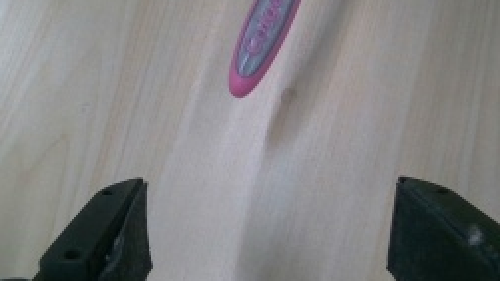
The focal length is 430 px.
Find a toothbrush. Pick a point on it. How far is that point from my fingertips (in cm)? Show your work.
Where the fingertips would meet: at (268, 206), depth ≈ 11.2 cm
Toothbrush: at (269, 16), depth ≈ 12.3 cm
Forward = object depth − fingertip depth = 12.3 − 11.2 = 1.1 cm
Right of the fingertips ≈ 0.2 cm
Down from the fingertips ≈ -5.4 cm
Total distance = √(forward² + right² + down²) = √(1.1² + 0.2² + (-5.4)²) = 5.5 cm
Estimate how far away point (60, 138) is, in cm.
18.1
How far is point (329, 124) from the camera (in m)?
0.16
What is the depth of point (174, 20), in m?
0.18
